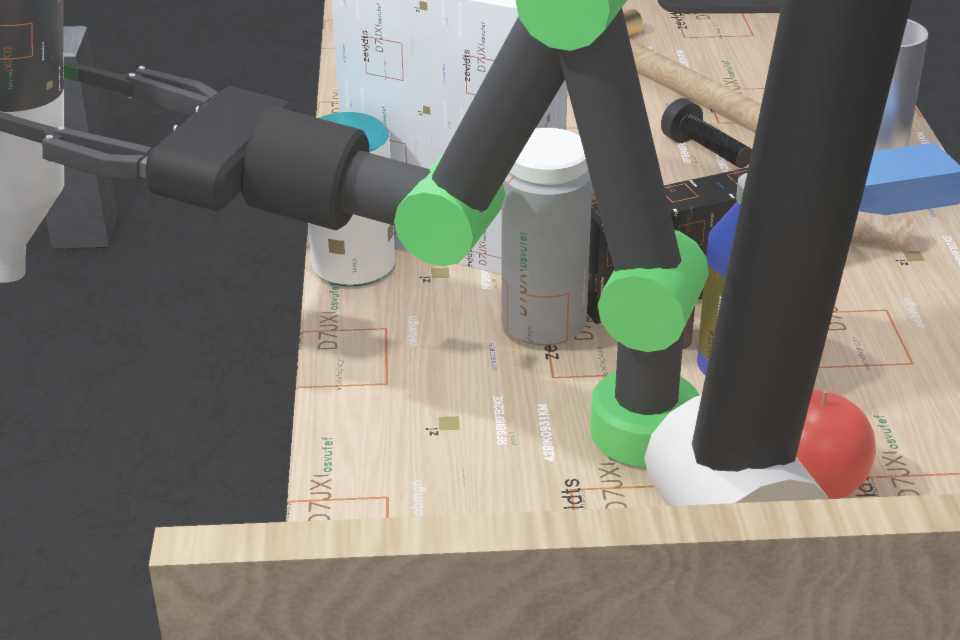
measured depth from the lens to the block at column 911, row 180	124.7 centimetres.
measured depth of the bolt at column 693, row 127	134.0 centimetres.
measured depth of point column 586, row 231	106.9 centimetres.
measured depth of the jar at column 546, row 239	105.3 centimetres.
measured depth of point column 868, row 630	57.7 centimetres.
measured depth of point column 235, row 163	99.1 centimetres.
